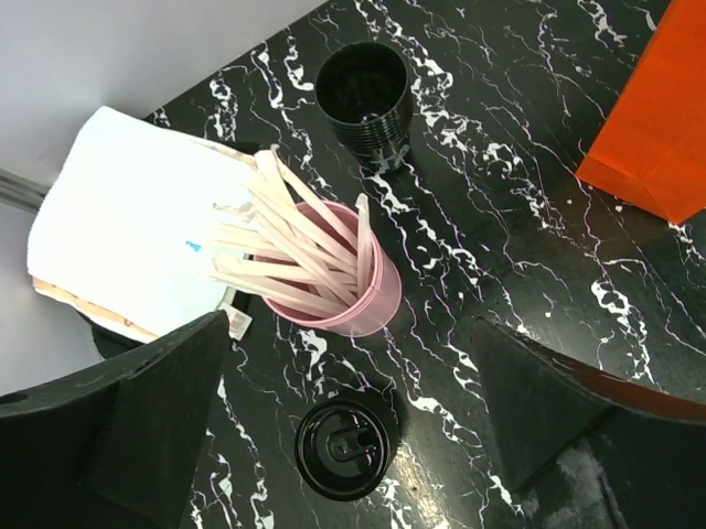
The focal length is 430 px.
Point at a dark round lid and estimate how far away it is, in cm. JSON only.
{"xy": [344, 456], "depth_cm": 40.3}
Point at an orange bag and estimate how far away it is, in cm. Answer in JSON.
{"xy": [645, 159], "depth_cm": 37.5}
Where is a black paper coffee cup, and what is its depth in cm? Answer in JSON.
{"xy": [364, 94], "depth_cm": 46.3}
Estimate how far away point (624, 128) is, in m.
0.359
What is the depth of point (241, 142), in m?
0.563
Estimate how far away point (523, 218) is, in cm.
47.3
